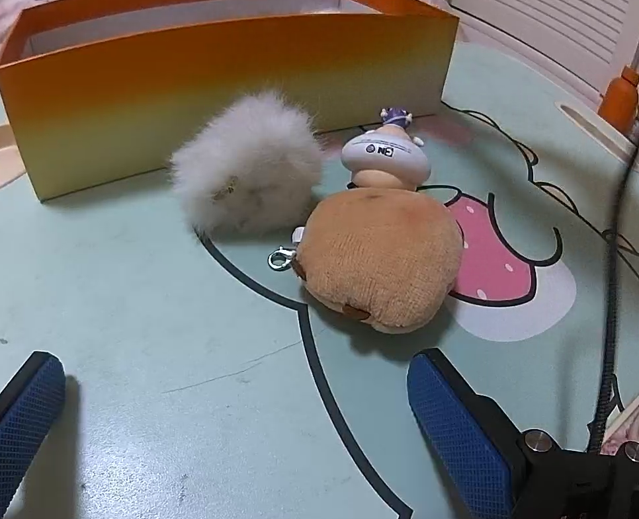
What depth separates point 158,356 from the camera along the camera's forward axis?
0.110m

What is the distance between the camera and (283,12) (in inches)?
9.99

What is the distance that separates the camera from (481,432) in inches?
2.96

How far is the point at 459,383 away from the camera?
9.3 centimetres

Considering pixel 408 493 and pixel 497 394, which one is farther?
pixel 497 394

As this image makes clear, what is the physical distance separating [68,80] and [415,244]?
5.15 inches

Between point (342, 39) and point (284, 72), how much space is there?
0.031 meters

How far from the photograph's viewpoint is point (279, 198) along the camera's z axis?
13.7 centimetres

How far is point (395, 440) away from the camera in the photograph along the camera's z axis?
0.341 ft

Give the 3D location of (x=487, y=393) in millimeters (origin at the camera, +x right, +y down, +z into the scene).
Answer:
(55, 42, 117)

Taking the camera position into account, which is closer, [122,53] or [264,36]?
[122,53]

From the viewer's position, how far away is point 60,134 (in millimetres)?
128

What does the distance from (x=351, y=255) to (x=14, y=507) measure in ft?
0.384

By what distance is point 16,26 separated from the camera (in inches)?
5.46

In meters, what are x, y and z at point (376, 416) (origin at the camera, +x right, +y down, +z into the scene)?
(0.017, 0.044, 0.108)

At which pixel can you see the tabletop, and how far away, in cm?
(105, 291), 12.2 cm

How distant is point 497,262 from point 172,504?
0.470 feet

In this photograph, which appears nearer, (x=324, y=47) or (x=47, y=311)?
(x=47, y=311)
